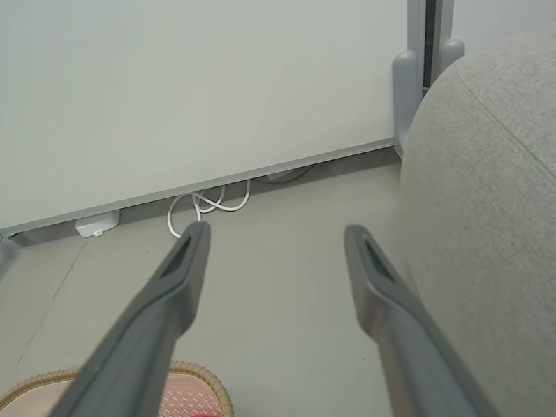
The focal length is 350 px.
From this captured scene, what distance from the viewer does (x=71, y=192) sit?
2.366 feet

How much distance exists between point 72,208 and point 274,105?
502mm

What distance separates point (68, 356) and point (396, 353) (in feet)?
2.212

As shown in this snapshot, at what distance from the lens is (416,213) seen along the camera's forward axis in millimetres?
340

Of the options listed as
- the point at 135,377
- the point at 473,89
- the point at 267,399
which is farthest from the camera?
the point at 267,399

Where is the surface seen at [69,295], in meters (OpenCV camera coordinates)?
(-0.423, 0.175, 0.680)

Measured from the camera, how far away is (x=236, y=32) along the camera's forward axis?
0.540m

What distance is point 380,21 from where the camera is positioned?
1.779 feet

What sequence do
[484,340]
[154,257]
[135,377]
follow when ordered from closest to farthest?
[135,377], [484,340], [154,257]

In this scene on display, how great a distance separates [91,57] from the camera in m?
0.550

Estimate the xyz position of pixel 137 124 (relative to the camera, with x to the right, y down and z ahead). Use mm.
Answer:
(-261, -155, 632)

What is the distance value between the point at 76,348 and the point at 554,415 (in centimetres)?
66.0

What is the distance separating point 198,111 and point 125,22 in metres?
0.172

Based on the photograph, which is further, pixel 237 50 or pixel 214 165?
pixel 214 165

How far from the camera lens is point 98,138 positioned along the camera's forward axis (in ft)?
2.113

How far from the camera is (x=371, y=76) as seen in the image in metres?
0.600

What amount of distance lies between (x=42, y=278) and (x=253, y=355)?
0.540 meters

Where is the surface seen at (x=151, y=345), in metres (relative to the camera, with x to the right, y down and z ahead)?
(-0.026, 0.028, 0.069)

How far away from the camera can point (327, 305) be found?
534 millimetres

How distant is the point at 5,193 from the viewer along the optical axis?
0.714 m

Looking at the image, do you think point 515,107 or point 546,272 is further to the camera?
point 515,107

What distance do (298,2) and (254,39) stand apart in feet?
0.282

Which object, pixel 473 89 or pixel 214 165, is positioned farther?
pixel 214 165
